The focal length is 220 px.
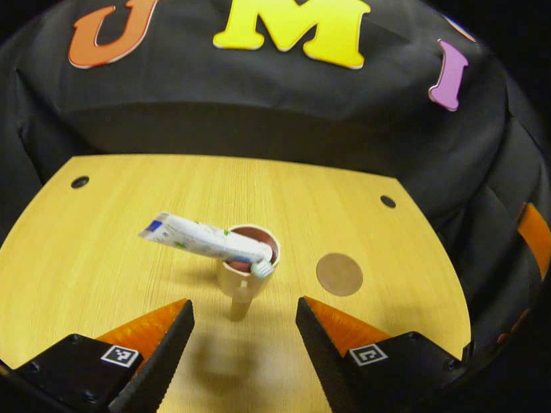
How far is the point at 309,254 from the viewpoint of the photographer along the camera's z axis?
364 mm

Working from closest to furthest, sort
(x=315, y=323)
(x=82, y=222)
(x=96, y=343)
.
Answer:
(x=96, y=343) < (x=315, y=323) < (x=82, y=222)

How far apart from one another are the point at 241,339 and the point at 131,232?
283mm

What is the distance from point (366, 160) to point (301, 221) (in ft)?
0.940

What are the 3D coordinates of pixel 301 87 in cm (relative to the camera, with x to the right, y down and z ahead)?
(6.6, -29.3, 39.1)

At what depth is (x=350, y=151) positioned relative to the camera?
0.512 m

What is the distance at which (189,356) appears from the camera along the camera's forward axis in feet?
0.611

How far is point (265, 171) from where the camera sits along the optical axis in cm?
56.7

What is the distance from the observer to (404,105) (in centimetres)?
41.9

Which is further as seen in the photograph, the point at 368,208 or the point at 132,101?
the point at 368,208

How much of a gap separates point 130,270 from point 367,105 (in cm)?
62.0

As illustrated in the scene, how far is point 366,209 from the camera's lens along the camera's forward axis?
512 mm

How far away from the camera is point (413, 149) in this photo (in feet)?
1.689

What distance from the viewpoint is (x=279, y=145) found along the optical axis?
485 mm

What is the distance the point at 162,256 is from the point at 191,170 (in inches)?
11.43

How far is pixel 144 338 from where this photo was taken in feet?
0.237

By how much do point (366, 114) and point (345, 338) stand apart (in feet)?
1.701

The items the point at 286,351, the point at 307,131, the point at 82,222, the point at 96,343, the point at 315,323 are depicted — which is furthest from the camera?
the point at 307,131

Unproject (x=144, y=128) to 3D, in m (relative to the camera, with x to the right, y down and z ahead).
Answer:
(-0.293, -0.210, 0.389)

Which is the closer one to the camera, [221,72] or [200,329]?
[200,329]

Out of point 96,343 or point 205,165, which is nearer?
point 96,343

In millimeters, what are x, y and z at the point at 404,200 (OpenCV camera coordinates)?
(421, -25, 599)

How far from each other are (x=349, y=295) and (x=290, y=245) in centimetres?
14.6
